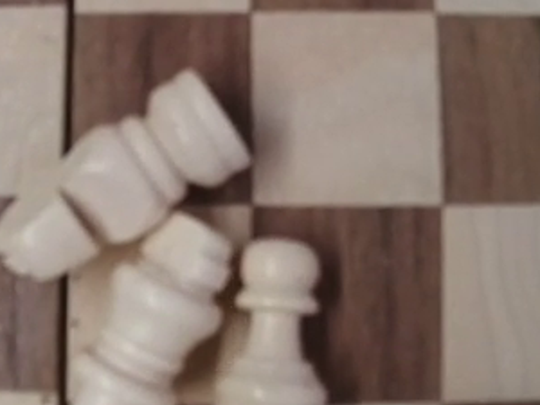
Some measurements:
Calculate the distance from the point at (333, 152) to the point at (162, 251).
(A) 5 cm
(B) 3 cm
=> B
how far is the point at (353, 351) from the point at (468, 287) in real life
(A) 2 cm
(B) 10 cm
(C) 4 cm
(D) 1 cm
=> A
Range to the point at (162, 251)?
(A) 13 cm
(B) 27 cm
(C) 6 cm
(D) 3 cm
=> A
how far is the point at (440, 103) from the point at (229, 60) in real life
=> 3 cm
